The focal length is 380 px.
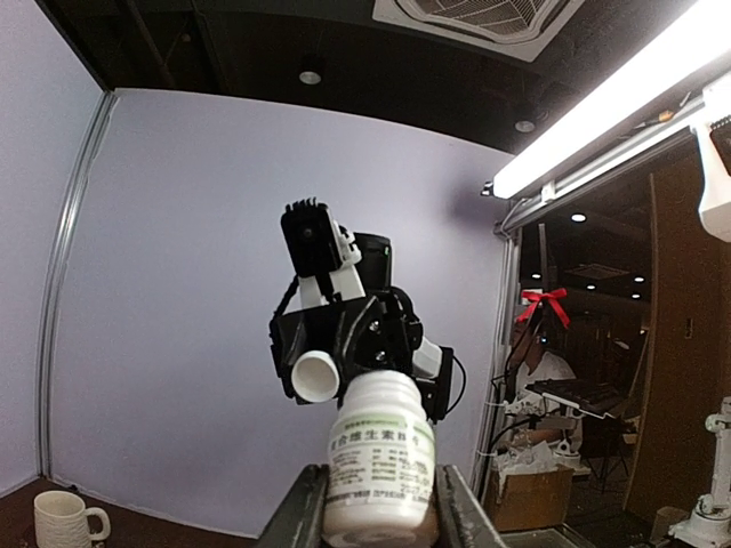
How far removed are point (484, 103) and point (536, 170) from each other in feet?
8.009

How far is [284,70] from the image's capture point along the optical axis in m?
2.616

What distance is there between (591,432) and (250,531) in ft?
10.845

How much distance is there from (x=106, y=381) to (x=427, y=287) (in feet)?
2.439

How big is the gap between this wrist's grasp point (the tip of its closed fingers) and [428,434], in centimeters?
1.9

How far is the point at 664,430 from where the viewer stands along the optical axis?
2.054 m

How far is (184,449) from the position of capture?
0.698 m

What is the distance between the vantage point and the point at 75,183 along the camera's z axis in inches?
27.60

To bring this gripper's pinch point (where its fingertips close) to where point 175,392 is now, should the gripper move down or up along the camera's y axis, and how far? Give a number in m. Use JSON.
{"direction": "down", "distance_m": 0.169}

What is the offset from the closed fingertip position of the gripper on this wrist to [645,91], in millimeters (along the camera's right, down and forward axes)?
(306, -274, 232)

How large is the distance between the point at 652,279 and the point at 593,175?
2696mm

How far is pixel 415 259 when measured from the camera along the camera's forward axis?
81.5cm

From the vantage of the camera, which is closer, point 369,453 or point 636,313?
point 369,453

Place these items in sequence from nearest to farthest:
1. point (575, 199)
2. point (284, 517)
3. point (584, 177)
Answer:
point (284, 517) → point (584, 177) → point (575, 199)

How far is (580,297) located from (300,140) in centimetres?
407.7

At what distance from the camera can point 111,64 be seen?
2169 millimetres

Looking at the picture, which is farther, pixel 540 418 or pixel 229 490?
pixel 540 418

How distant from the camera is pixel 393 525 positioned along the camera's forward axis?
2.77 inches

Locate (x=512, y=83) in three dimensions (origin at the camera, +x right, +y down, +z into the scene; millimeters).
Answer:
(981, -1455, 2392)

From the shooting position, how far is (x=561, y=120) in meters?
0.479

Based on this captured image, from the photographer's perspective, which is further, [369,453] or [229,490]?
[229,490]

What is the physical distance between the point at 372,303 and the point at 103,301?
752mm

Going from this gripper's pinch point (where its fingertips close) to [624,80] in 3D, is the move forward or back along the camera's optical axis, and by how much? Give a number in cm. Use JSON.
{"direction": "forward", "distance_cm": 25.0}

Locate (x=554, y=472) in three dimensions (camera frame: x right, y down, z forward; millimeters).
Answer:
(435, 452, 793)

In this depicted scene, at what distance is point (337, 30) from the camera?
7.176 feet

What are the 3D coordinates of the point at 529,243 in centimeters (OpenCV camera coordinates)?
(33.7, -9.3, 79.7)

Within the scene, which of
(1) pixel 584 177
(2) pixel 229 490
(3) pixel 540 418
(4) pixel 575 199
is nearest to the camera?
(1) pixel 584 177
